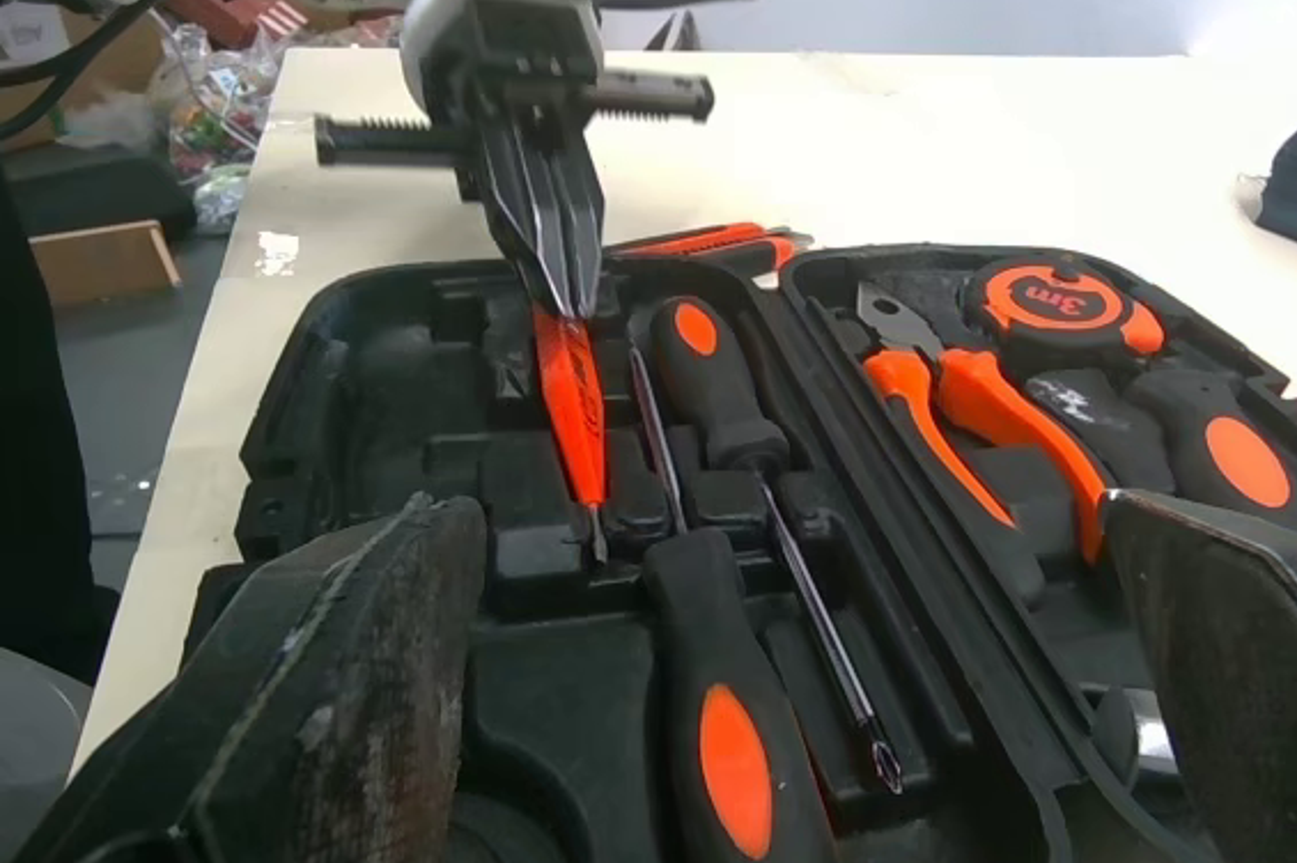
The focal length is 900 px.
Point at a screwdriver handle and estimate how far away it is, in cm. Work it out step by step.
Position in the image: (701, 361)
Edges: (675, 410), (749, 373)
Apparent size = √((749 − 675)² + (410 − 373)²) = 83 px
Real size ≈ 2.5 cm
Depth = focal length × real size ÷ apparent size = 900 × 2.5 ÷ 83 = 27.1 cm
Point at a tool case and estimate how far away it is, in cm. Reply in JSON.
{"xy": [1002, 675], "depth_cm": 17.6}
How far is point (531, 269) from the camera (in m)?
0.258
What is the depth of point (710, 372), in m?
0.258
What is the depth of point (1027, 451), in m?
0.244
